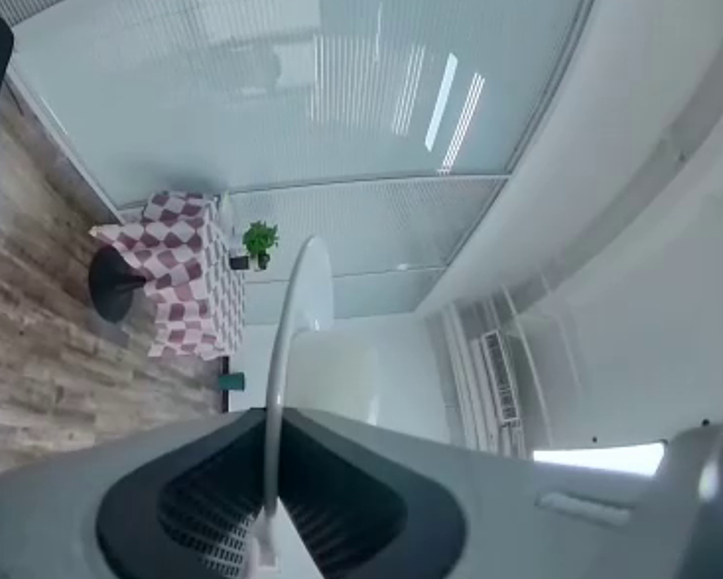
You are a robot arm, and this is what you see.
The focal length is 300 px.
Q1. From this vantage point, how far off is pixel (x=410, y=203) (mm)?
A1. 1785

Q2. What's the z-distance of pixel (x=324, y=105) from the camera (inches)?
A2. 42.4

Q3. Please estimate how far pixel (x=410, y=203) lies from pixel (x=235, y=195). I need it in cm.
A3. 102.7

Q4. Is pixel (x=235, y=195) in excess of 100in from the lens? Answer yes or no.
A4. No.

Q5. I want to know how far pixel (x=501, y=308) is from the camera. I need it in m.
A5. 3.425

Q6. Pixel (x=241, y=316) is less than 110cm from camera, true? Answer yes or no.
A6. No.

